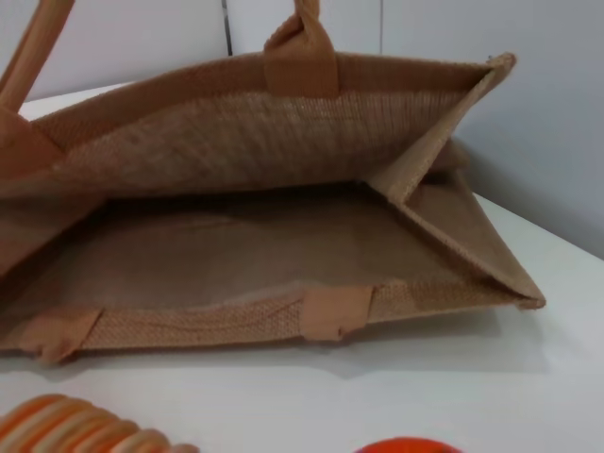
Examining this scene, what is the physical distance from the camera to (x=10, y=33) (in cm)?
72.7

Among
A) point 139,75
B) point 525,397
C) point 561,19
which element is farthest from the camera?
point 139,75

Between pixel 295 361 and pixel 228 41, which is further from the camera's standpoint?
pixel 228 41

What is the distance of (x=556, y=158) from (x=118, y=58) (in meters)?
0.634

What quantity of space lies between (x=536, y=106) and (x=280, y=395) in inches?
10.36

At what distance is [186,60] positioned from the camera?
2.815 feet

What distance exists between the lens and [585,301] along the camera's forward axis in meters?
0.297

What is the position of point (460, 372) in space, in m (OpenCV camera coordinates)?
(0.071, 0.068, 0.269)

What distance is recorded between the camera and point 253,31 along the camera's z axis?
0.794 m

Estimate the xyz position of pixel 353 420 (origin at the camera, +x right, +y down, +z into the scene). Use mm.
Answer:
(20, 84, 251)

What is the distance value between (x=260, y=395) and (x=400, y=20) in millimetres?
365

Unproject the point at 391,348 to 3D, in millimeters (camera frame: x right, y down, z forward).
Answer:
(41, 60, 285)

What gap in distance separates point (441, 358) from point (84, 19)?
69.5cm

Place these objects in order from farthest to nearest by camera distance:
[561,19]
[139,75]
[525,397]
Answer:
1. [139,75]
2. [561,19]
3. [525,397]

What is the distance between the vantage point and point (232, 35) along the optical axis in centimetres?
87.0

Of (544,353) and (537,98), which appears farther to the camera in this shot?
(537,98)

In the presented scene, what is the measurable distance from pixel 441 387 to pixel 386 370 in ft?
0.085

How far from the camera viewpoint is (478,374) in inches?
10.54

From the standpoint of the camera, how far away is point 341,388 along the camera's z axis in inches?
10.45

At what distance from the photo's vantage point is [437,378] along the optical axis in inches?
10.54

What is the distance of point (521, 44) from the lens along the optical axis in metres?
0.387

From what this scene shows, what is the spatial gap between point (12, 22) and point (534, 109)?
645mm

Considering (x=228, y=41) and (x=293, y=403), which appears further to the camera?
(x=228, y=41)
